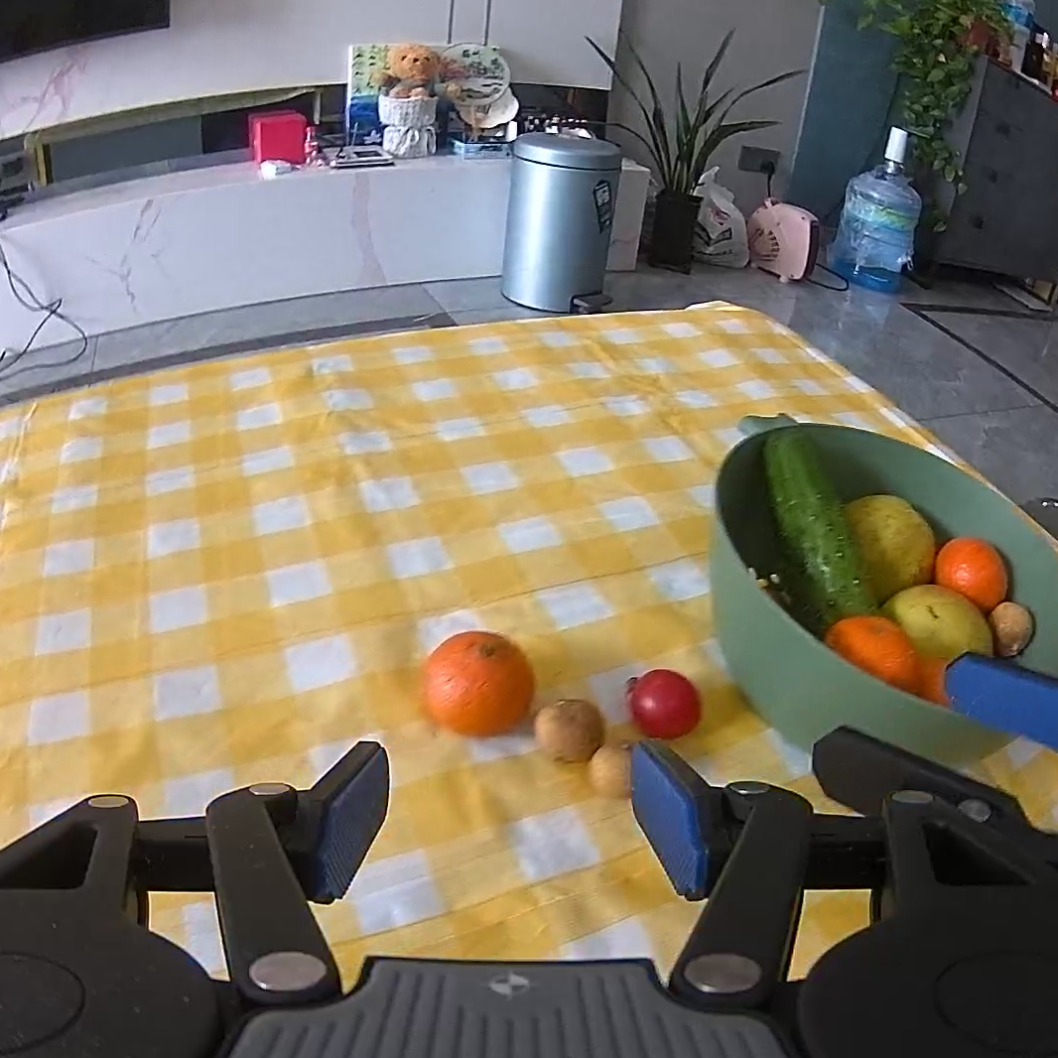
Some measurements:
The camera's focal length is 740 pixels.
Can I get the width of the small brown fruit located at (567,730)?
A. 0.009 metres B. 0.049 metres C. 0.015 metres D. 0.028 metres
D.
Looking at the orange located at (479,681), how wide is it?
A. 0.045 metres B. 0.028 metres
A.
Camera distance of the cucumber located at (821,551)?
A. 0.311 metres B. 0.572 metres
A.
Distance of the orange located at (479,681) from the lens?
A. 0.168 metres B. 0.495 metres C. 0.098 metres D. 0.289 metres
D.
